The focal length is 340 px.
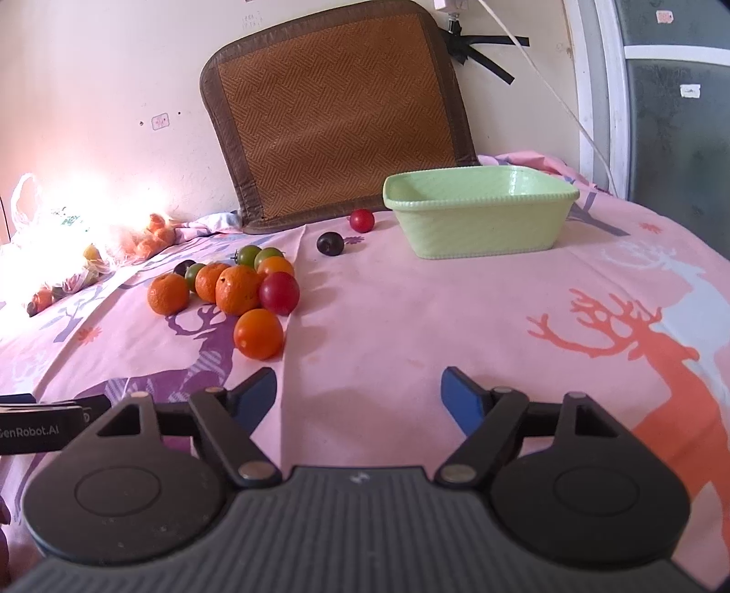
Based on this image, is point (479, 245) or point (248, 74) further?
point (248, 74)

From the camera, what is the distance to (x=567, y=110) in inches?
13.77

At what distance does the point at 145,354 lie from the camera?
8.46 inches

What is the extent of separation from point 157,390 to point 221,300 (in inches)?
3.20

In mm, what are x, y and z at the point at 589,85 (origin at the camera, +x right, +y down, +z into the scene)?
(411, -365, 410)

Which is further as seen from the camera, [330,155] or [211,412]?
[330,155]

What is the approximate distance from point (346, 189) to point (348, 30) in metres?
0.253

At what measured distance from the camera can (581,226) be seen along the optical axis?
0.959 feet

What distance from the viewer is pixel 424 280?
0.248 metres

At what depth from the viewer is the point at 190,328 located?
0.239 m

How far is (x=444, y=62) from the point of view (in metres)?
0.420

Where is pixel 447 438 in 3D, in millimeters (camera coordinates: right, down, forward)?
(39, 62, 132)

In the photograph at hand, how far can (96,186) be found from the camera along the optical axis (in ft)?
1.558

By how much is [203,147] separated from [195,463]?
0.544m

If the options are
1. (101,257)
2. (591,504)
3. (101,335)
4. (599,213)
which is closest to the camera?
(591,504)

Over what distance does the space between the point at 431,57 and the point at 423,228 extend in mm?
349

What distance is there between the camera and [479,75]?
0.448m

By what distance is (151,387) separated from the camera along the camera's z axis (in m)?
0.181

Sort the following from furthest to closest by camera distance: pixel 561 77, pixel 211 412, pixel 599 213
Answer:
pixel 561 77 > pixel 599 213 > pixel 211 412

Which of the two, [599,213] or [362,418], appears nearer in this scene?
[362,418]

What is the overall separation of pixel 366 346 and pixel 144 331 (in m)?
0.191

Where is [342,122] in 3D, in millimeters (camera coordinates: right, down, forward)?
(-20, -250, 460)

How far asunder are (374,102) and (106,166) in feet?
1.582
